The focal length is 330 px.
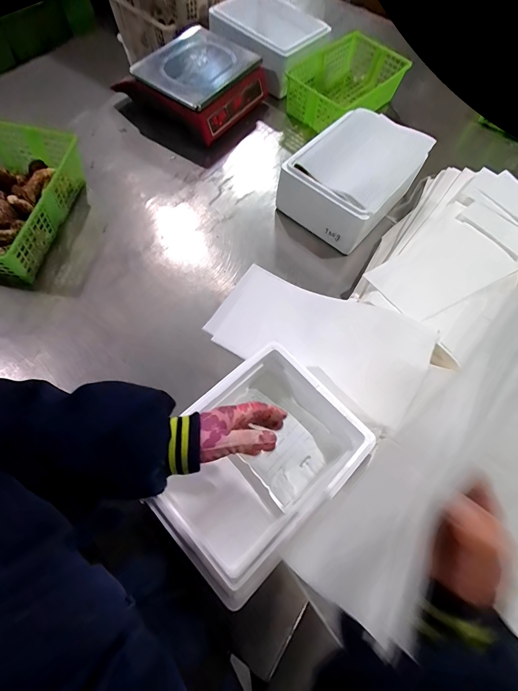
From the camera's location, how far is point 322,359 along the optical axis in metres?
0.677

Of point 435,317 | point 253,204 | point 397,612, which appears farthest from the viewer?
point 253,204

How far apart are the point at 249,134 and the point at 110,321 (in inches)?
27.67

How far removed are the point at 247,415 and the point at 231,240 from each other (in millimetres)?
532

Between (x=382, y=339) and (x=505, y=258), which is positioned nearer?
(x=382, y=339)

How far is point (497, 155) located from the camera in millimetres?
1023

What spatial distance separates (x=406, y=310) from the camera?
0.630m

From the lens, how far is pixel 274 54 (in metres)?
0.922

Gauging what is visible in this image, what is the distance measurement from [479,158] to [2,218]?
135.0cm

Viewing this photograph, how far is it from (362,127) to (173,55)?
565 millimetres

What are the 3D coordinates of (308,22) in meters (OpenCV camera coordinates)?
(0.166, -1.073, 1.092)

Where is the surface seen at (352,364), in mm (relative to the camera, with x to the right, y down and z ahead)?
(188, 39, 663)

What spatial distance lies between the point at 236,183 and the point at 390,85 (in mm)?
567

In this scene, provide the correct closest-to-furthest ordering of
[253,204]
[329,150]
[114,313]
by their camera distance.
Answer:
[114,313] < [329,150] < [253,204]

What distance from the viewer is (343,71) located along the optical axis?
1.048 metres

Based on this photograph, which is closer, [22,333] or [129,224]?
[22,333]

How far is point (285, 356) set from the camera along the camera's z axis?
54.1cm

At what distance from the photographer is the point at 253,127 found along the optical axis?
973mm

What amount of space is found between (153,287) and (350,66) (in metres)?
0.978

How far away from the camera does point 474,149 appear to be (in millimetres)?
1059

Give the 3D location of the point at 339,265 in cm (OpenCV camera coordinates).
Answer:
(19.8, -19.6, 80.4)

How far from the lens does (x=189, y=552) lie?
413 mm

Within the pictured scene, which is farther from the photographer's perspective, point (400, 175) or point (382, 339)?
point (400, 175)
